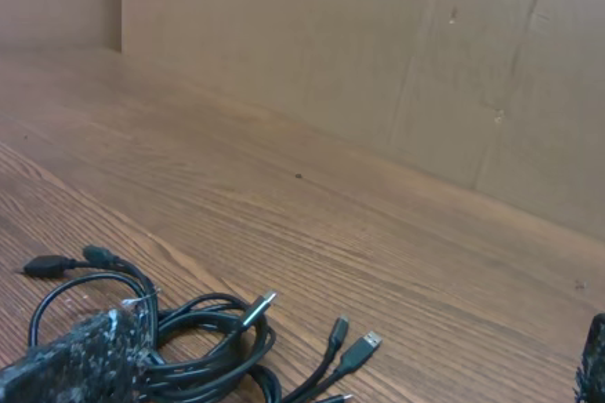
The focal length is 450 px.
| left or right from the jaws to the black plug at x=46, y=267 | Left |
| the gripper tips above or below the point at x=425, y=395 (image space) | Above |
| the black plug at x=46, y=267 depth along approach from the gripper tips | 0.212 metres |
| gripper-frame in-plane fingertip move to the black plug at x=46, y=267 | 0.255 metres to the left / 0.143 metres down |
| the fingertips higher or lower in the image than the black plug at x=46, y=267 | Lower |
